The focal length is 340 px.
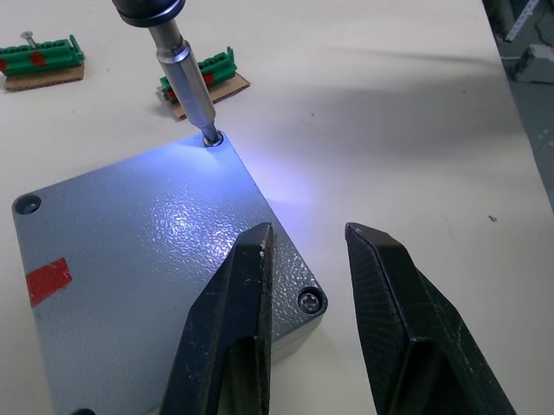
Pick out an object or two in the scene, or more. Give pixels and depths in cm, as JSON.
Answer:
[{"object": "grey lid", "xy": [146, 250], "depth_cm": 10.6}]

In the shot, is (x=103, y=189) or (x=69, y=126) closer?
(x=103, y=189)

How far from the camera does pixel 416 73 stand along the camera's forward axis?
231mm

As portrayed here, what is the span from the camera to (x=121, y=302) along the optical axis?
98mm

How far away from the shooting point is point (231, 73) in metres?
0.214

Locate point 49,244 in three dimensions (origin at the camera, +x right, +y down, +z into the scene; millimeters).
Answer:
(-71, 12, 106)

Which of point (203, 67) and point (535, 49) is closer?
point (203, 67)

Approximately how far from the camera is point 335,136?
0.198 m

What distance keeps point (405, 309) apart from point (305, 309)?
44 millimetres

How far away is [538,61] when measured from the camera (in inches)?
46.69

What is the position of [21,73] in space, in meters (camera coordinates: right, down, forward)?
(-0.161, -0.084, 0.211)

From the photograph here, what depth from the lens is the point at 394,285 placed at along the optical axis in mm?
68

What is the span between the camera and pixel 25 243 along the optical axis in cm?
10.6

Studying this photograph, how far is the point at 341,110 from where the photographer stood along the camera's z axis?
210mm

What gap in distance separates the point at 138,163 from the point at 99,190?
0.016 m

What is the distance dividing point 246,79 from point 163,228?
141 mm

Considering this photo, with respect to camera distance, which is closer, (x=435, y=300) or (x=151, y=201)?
(x=435, y=300)

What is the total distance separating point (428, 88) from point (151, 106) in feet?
0.584
